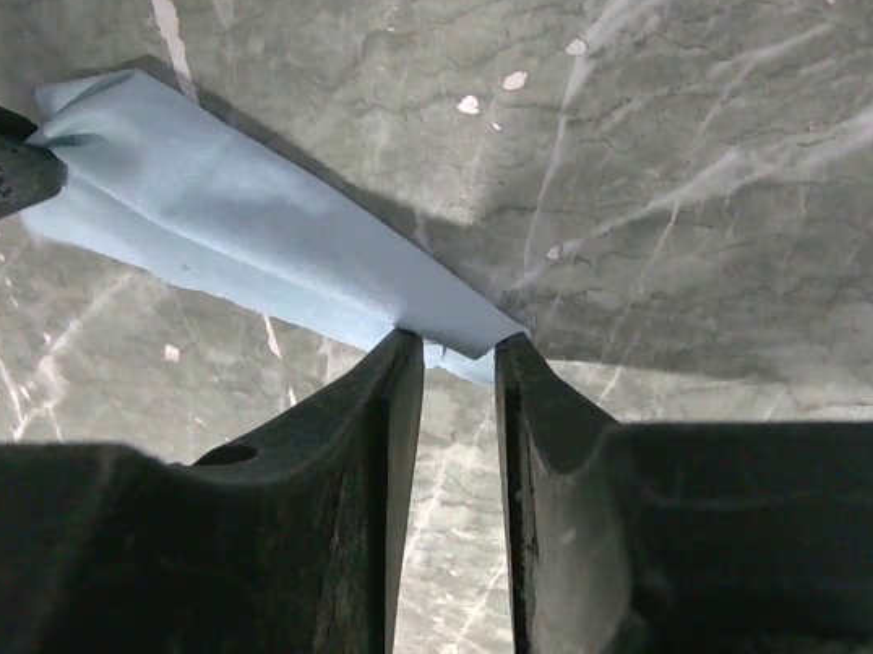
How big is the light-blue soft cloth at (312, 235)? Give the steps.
Physical span ~ 11.8 cm
Opposite edges: (36, 134), (486, 299)
Span in the image = sqrt((486 - 36)**2 + (299 - 134)**2) = 479 px
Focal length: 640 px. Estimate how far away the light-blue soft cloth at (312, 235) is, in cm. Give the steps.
Depth = focal length * physical span / span in the image = 640 * 11.8 / 479 = 15.8 cm
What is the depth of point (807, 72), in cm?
10.3
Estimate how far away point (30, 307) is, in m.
0.218
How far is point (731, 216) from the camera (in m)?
0.119
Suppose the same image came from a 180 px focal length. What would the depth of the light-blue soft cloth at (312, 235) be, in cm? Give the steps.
Depth = focal length * physical span / span in the image = 180 * 11.8 / 479 = 4.4 cm
